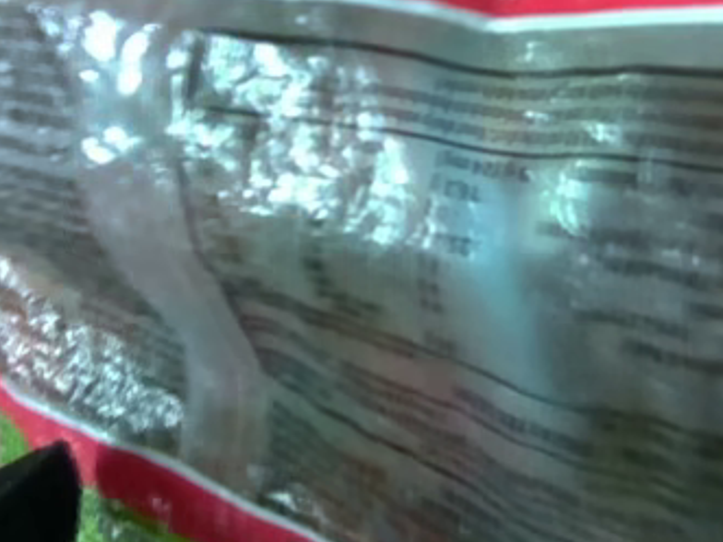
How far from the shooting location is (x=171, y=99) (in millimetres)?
71

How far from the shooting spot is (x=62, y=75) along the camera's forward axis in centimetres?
7.5

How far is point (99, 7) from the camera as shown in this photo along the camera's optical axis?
72mm

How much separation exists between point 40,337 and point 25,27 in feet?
0.15

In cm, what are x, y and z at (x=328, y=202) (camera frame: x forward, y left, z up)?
(6.9, 0.3, 0.7)

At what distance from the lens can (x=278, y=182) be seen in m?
0.07

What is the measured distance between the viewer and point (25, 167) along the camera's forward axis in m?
0.08

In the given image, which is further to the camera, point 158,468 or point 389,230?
point 158,468

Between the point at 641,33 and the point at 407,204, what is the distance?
0.03 m

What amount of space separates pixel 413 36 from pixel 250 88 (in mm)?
17

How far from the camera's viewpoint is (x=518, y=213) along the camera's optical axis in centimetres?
6.3

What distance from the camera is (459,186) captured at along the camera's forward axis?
64 millimetres

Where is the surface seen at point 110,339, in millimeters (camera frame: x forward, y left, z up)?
(98, 33, -9)

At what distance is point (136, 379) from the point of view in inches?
3.88

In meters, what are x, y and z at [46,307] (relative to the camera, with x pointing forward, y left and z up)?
(0.101, 0.043, -0.005)

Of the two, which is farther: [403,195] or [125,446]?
[125,446]

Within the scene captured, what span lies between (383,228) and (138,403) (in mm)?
51

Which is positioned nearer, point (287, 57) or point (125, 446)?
point (287, 57)

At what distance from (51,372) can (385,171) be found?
0.07 meters

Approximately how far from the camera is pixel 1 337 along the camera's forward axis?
4.26 inches
